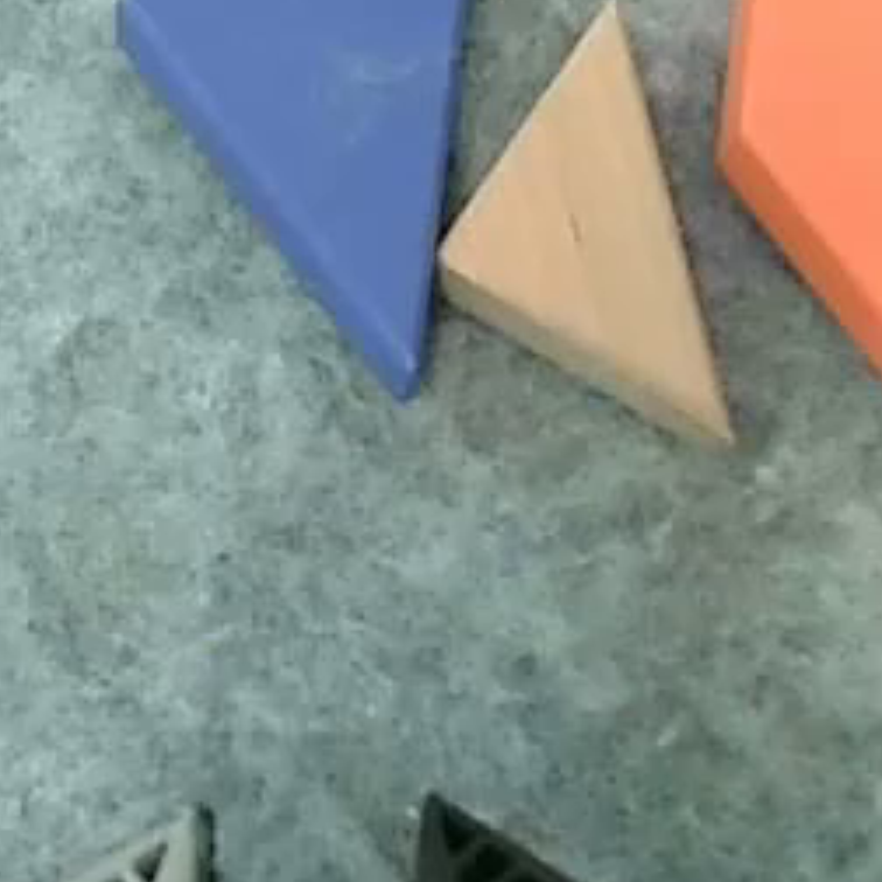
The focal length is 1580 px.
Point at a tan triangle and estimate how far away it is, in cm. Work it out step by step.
Location: (600, 257)
Edge pixels: (443, 284), (676, 221)
Size in pixels = sqrt((676 - 443)^2 + (284 - 221)^2) = 241 px
True size: about 2.4 cm
Depth = focal length * true size / size in pixels = 1580 * 2.4 / 241 = 15.7 cm
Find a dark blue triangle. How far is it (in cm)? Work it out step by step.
Location: (327, 85)
Edge pixels: (137, 73), (453, 111)
Size in pixels = sqrt((453 - 137)^2 + (111 - 73)^2) = 318 px
True size: about 3.2 cm
Depth = focal length * true size / size in pixels = 1580 * 3.2 / 318 = 15.9 cm
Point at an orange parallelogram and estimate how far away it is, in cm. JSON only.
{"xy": [855, 106], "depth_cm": 15.6}
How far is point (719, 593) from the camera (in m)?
0.157
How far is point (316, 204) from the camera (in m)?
0.155
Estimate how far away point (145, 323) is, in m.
0.161
